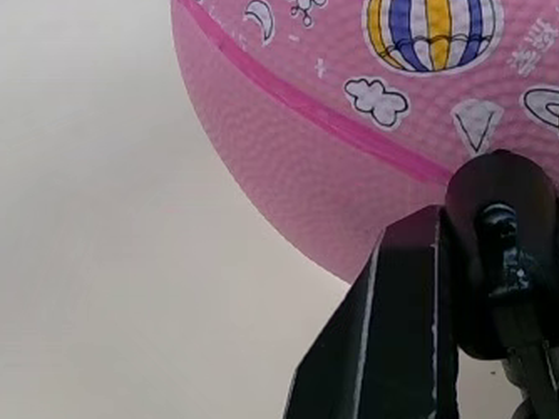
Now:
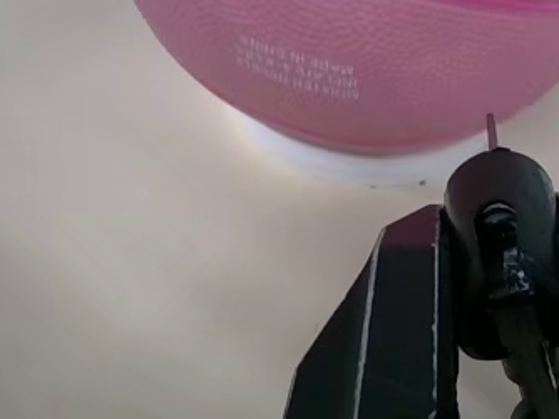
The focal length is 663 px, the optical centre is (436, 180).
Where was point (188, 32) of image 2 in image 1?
moved
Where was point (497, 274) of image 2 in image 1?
on the gripper
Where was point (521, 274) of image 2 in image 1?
on the gripper
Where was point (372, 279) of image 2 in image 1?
on the gripper
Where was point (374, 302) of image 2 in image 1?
on the gripper
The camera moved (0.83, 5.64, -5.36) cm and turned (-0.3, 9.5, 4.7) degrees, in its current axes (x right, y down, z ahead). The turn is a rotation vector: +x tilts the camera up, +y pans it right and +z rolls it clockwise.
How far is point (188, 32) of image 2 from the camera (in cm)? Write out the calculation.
Match in image 1: it moved, so can't triangulate
Depth ≈ 16.9 cm
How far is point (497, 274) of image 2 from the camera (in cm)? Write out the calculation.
Match in image 1: it moves with the camera, so can't triangulate
Depth ≈ 8.0 cm
